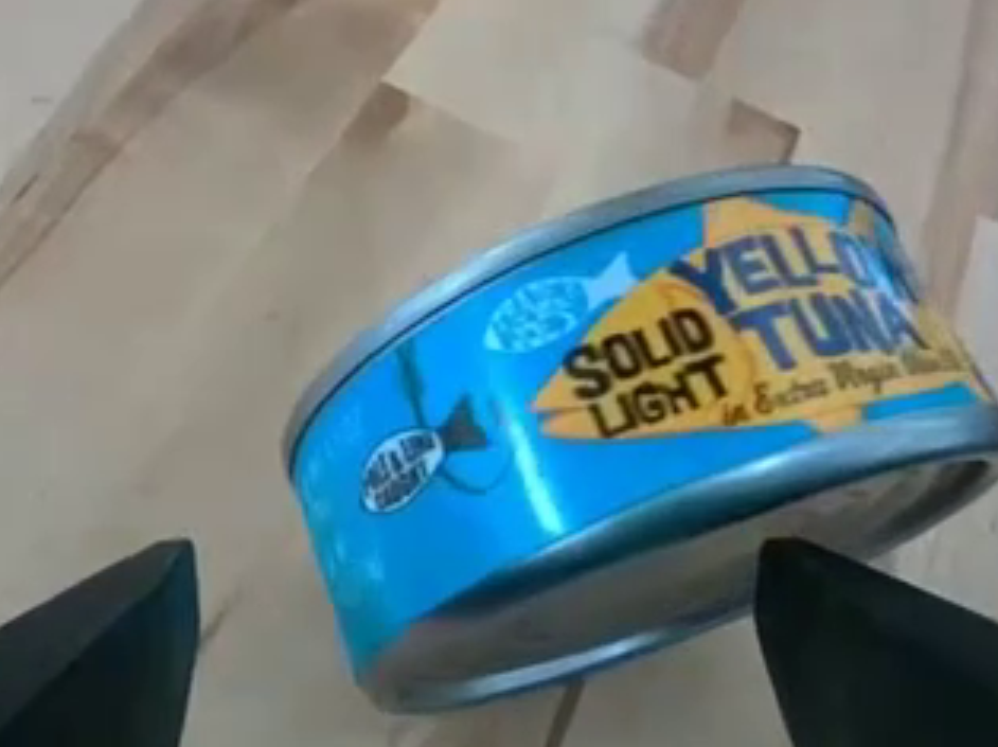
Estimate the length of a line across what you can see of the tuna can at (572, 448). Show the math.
Real span ~ 7.2 cm
Edges: (316, 554), (927, 302)
Span in the image = sqrt((927 - 316)**2 + (554 - 302)**2) = 661 px
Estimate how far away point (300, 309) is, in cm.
19.1
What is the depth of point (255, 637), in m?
0.160
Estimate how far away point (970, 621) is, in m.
0.085
